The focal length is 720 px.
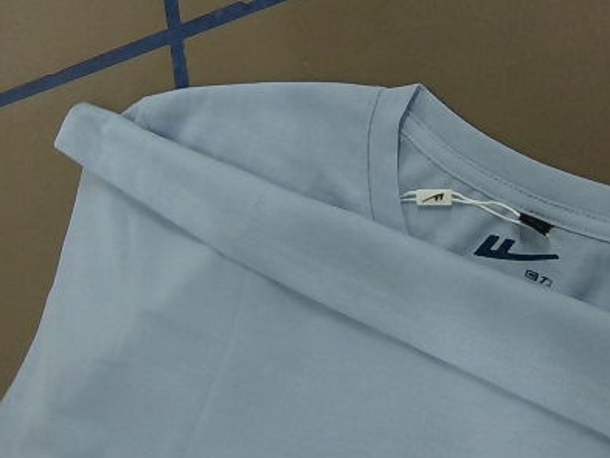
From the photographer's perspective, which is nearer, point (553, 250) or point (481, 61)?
point (553, 250)

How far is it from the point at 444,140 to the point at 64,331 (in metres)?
0.26

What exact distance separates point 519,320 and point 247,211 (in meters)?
0.16

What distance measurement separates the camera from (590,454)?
31.2 cm

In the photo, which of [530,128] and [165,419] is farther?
[165,419]

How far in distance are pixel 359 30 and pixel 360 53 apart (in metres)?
0.01

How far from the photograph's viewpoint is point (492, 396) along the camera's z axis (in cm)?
33.2

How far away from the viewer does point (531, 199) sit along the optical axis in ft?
1.07

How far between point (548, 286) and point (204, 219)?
0.627 ft

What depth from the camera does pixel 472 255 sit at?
13.30 inches

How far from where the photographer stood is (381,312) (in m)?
0.36

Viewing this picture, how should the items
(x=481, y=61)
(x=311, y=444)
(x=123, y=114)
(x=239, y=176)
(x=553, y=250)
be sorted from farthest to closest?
(x=123, y=114) → (x=239, y=176) → (x=311, y=444) → (x=481, y=61) → (x=553, y=250)

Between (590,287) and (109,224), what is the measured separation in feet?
0.90

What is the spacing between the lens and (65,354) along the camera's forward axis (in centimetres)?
44.3

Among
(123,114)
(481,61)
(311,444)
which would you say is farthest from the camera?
(123,114)

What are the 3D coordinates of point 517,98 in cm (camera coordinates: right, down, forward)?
(10.1, -6.2, 33.4)

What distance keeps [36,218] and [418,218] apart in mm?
254

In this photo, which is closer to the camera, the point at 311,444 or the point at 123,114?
the point at 311,444

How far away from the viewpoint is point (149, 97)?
431 mm

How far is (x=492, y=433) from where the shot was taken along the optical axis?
33.1 cm

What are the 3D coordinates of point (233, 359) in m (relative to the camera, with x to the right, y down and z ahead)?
(-0.038, 0.070, 0.394)

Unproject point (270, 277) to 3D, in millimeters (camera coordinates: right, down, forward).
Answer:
(-18, 25, 384)

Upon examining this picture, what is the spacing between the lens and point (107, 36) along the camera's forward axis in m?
0.45
